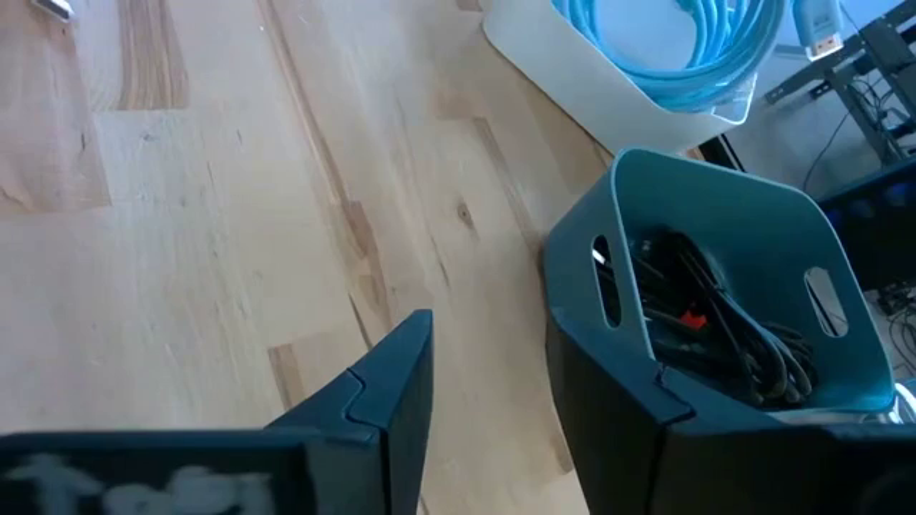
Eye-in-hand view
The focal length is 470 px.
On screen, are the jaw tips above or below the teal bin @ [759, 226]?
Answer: In the photo, the jaw tips are below the teal bin @ [759, 226].
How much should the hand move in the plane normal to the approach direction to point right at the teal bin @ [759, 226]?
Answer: You'd move 207 mm right and 41 mm down.
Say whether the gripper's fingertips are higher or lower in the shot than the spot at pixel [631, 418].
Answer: In the shot, the gripper's fingertips appear higher than the spot at pixel [631, 418].
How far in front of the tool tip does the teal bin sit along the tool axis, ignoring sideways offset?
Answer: I'd say 224 mm.
